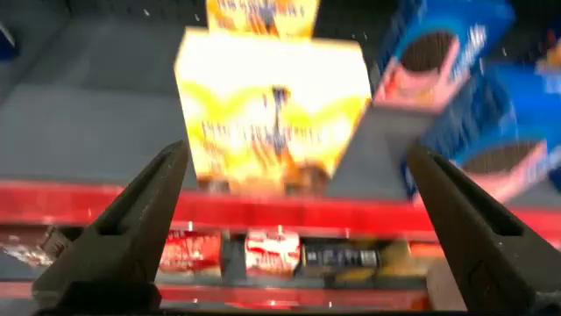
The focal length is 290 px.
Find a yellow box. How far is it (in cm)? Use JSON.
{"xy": [277, 17], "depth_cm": 28.1}
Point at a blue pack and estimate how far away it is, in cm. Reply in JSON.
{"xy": [495, 131], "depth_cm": 18.7}
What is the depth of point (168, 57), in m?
0.38
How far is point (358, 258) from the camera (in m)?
0.50
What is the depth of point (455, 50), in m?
0.28
